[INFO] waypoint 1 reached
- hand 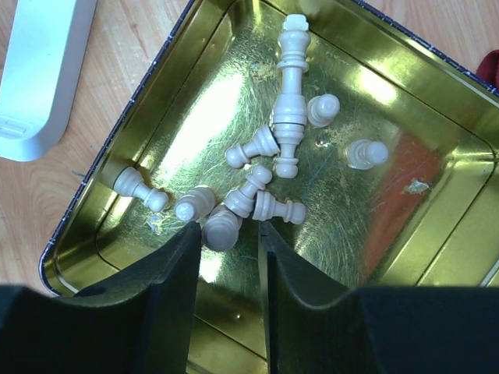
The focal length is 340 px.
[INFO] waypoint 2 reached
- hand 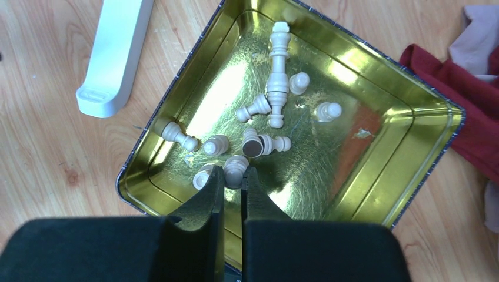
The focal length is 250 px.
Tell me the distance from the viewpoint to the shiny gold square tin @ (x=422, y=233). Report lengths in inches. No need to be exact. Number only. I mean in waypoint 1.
7
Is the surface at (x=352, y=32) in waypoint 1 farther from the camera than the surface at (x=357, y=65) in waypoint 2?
no
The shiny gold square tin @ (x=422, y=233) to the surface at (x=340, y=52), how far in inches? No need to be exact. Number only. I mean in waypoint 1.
4
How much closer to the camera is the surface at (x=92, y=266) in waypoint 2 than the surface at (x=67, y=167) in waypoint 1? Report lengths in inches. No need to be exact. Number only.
6
